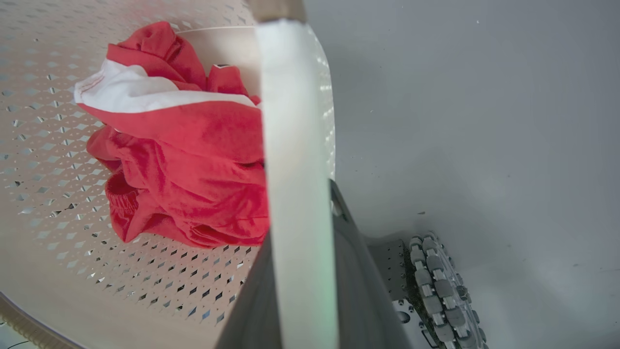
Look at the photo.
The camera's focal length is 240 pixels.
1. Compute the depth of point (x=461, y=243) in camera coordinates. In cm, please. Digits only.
38.4
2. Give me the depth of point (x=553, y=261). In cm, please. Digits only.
35.0
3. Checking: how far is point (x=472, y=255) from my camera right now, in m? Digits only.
0.384
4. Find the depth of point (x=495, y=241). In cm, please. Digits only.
36.8
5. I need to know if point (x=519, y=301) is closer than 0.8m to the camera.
yes
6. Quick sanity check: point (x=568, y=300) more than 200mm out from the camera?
yes
